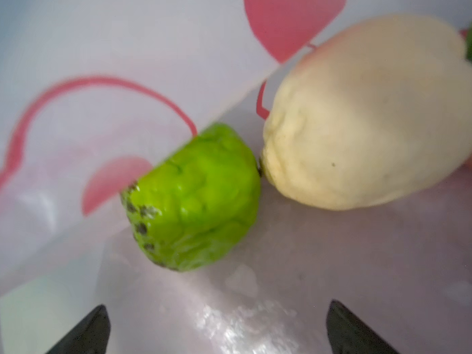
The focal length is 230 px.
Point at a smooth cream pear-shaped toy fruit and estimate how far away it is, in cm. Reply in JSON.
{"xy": [376, 113], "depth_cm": 7.5}
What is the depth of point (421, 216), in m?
0.110
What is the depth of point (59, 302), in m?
0.204
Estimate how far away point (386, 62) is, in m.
0.075
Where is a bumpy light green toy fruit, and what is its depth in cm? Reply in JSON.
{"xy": [193, 201], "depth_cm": 9.2}
